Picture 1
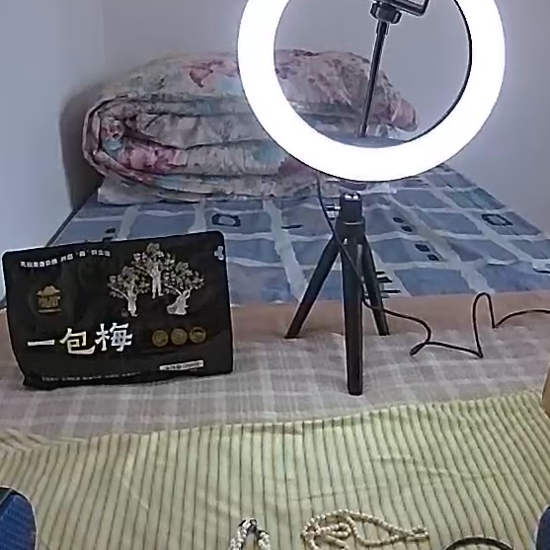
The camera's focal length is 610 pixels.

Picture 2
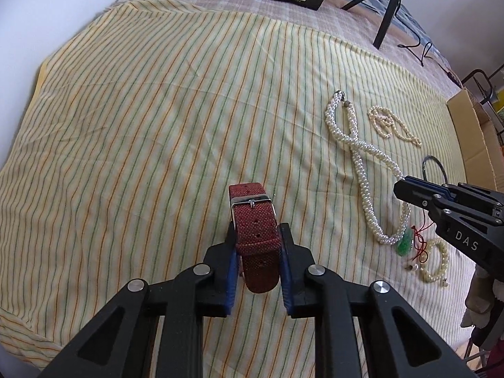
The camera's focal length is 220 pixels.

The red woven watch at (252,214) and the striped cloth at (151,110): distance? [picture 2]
Straight-line distance, the red woven watch at (252,214) to the striped cloth at (151,110): 5.1 in.
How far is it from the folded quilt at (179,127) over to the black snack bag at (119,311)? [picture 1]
Between the folded quilt at (179,127) and the black snack bag at (119,311), the distance is 30.3 in.
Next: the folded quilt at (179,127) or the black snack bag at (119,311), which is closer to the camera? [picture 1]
Of the folded quilt at (179,127) and the black snack bag at (119,311), the one in front from the camera's view is the black snack bag.
